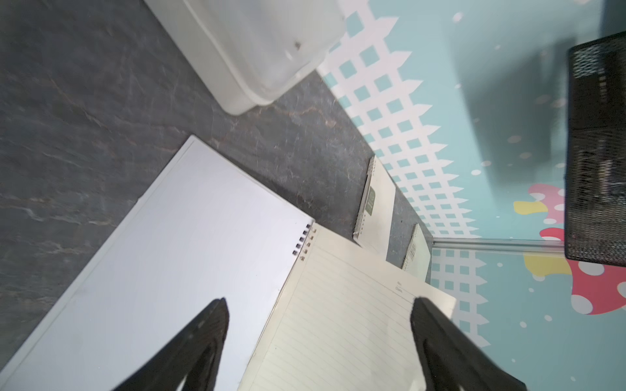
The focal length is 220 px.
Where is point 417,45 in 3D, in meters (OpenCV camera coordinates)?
(0.179, -0.239, 0.385)

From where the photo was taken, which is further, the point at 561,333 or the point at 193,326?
the point at 561,333

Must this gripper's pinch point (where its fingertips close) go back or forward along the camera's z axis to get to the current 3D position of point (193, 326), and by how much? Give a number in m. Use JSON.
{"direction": "back", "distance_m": 0.020}

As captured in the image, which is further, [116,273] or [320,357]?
[320,357]

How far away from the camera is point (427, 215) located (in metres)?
0.808

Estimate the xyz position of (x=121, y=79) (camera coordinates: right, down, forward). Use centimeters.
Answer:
(-18.8, -10.0, 21.0)

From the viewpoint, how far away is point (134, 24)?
222 millimetres

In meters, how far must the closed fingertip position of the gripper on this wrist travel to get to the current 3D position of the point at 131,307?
0.203

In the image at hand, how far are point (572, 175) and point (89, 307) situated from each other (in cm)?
63.0

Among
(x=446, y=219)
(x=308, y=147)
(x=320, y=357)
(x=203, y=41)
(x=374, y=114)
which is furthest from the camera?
(x=446, y=219)

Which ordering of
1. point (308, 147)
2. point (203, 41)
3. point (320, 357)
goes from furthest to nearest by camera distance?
point (308, 147) > point (320, 357) > point (203, 41)

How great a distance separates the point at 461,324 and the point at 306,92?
2.833 feet

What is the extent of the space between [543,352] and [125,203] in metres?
0.997

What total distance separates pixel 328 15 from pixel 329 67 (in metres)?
0.228

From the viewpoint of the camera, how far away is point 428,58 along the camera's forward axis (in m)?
0.396

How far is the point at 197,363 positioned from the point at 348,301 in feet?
0.787

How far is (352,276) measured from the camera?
297 millimetres

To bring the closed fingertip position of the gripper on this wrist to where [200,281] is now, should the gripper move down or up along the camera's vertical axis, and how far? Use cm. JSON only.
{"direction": "down", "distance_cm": 4.5}

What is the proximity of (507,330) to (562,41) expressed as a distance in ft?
2.432

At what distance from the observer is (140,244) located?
207mm

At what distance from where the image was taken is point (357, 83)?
47.2 centimetres

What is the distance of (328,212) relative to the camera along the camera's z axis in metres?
0.417

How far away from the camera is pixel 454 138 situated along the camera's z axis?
0.514 meters

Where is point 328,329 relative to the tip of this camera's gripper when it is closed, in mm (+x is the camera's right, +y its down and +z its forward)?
(16, 119, 188)

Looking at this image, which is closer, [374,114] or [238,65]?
[238,65]

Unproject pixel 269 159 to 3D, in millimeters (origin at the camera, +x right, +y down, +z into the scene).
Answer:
(-69, -43, 329)

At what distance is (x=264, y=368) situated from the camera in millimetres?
279
